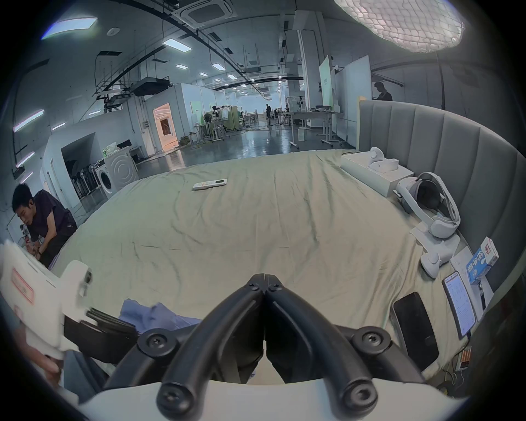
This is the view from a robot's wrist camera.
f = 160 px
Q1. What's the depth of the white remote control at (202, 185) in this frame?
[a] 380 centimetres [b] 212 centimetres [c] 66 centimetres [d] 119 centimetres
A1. [c]

